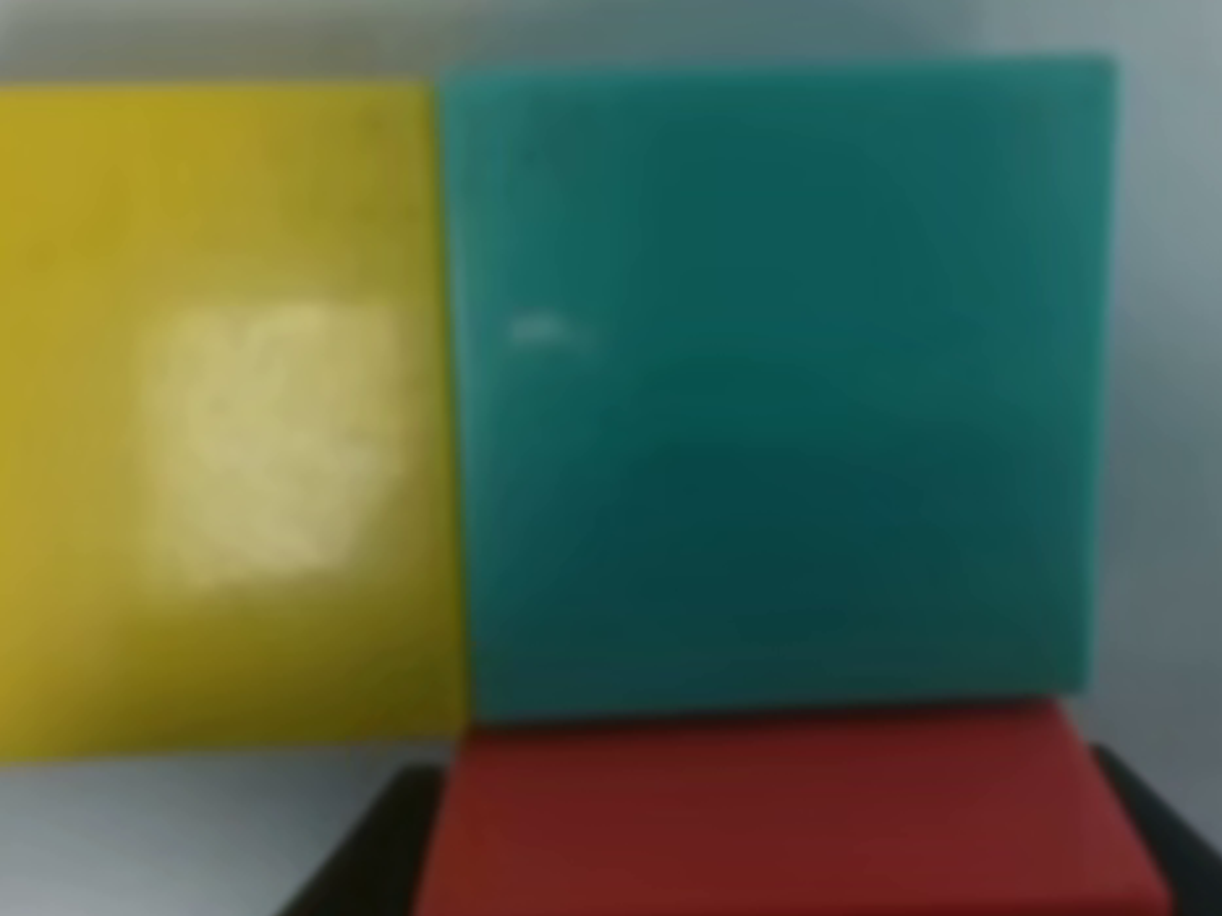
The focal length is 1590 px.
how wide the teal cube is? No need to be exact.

My estimate is 42 millimeters.

